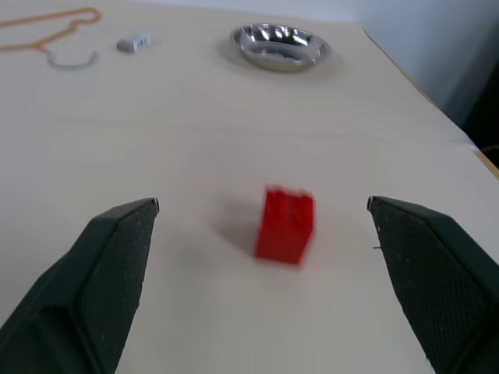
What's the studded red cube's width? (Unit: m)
0.031m.
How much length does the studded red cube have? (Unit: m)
0.047m.
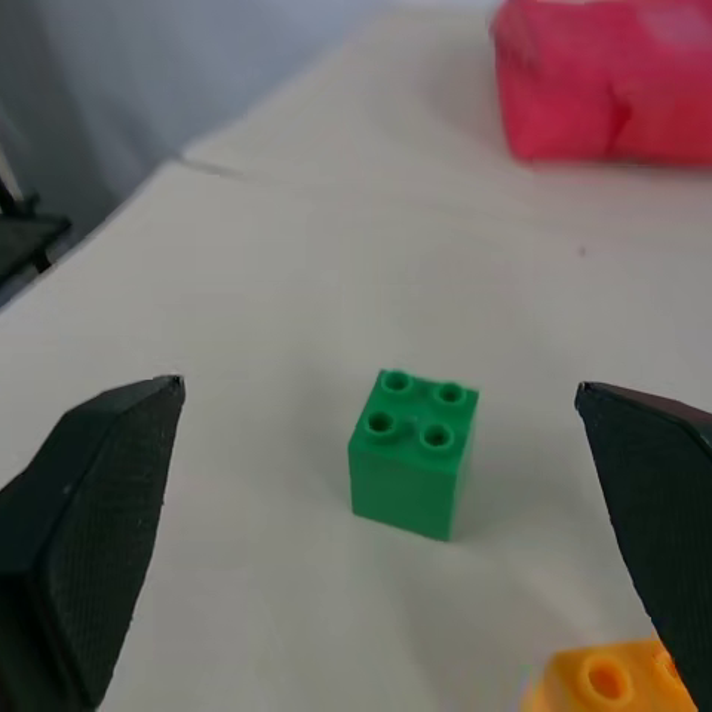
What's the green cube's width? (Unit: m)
0.029m.
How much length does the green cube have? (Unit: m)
0.042m.
